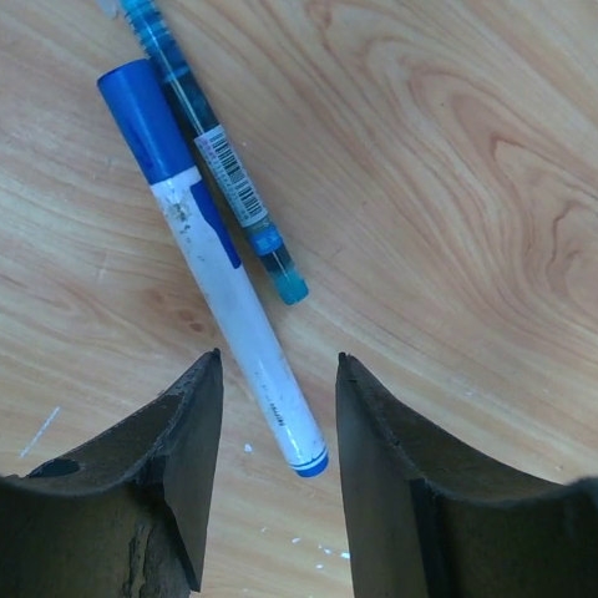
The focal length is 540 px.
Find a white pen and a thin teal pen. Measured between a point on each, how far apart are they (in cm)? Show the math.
White pen: at (128, 86), depth ≈ 14.2 cm
Thin teal pen: at (180, 86), depth ≈ 14.9 cm
Difference in the image plane ≈ 1.3 cm
Depth difference = 14.9 - 14.2 = 0.7 cm
Total distance = √(difference in the image plane² + depth difference²) = √(1.3² + 0.7²) = 1.5 cm
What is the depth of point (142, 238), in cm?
16.7
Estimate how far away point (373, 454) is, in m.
0.088
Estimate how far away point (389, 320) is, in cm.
19.4
